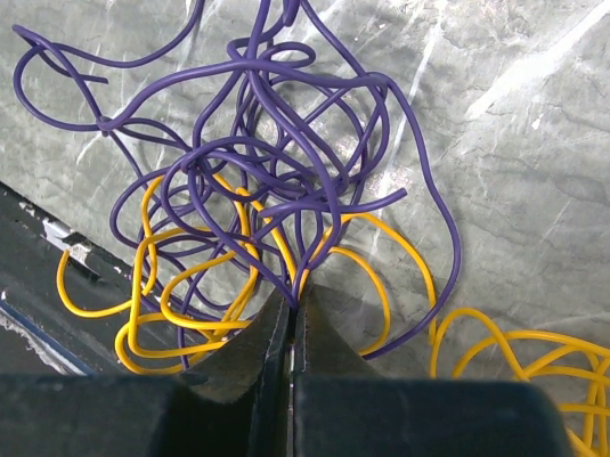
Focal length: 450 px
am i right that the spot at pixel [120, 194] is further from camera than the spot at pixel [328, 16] Yes
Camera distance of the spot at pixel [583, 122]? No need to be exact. 11 cm
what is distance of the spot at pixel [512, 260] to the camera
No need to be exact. 12 cm
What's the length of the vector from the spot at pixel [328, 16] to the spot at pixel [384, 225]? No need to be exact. 6 cm
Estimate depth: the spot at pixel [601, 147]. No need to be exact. 10 cm
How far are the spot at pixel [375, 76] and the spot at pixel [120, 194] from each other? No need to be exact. 11 cm
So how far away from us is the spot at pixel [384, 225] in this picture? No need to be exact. 13 cm
